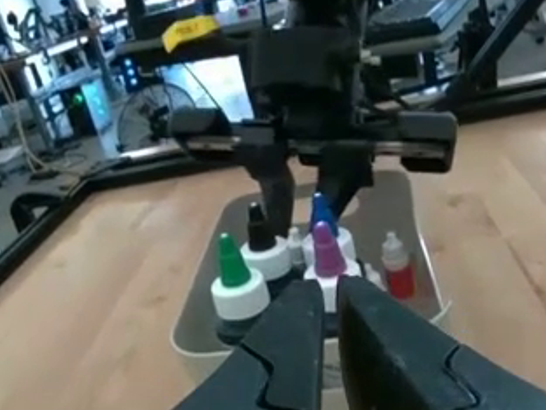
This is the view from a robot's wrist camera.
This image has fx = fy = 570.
Quick one: depth of the spot at pixel (438,215)?
Answer:
The spot at pixel (438,215) sits about 51.1 centimetres away.
What depth would a depth sensor at the camera report for the spot at pixel (470,93)?
Answer:
That's 72.1 centimetres.
Estimate the camera's range to the spot at pixel (266,39).
Answer:
About 31.1 centimetres from the camera.
Compared with the spot at pixel (424,306), is the spot at pixel (95,170) farther from the camera?
Answer:
yes
The spot at pixel (102,168) to the spot at pixel (266,39), how far?
Answer:
Looks like 58.5 centimetres.
